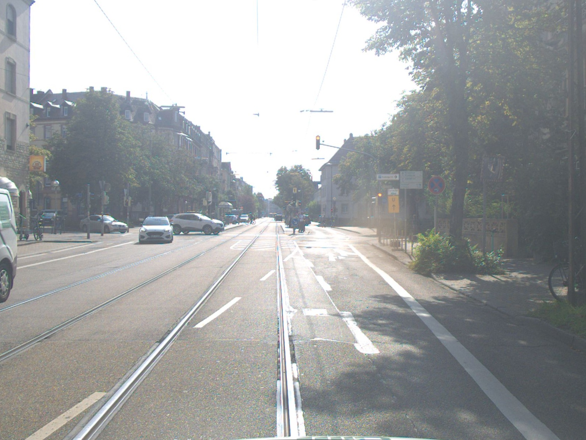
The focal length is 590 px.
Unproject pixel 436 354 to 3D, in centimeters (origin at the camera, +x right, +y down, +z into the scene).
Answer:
(165, 147, 678)

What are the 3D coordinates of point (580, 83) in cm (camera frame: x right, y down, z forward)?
(471, -213, 953)

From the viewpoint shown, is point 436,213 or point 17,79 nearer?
point 436,213

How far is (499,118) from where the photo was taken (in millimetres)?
21952

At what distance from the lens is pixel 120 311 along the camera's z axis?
9.51 m

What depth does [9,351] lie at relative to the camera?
6760 mm

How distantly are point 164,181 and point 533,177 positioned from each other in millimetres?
65501

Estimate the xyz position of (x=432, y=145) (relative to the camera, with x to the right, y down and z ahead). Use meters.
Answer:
(10.34, -5.25, 43.42)

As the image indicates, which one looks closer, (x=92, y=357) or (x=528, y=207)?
(x=92, y=357)

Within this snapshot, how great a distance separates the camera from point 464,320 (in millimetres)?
9493

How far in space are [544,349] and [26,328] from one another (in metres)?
6.88

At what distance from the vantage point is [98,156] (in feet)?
188

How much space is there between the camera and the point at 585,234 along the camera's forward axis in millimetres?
9504

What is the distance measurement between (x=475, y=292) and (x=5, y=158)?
33507 mm

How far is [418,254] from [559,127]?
7955 mm

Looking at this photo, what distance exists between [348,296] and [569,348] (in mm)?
4870

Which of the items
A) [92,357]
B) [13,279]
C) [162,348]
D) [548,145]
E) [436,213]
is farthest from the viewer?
[436,213]

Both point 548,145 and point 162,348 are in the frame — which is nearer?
point 162,348

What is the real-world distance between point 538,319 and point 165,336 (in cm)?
559

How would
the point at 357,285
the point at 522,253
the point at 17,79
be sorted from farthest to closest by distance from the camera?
1. the point at 17,79
2. the point at 522,253
3. the point at 357,285

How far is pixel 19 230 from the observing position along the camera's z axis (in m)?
11.3

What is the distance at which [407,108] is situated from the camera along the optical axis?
4600 centimetres

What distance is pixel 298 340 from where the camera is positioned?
7.37 meters
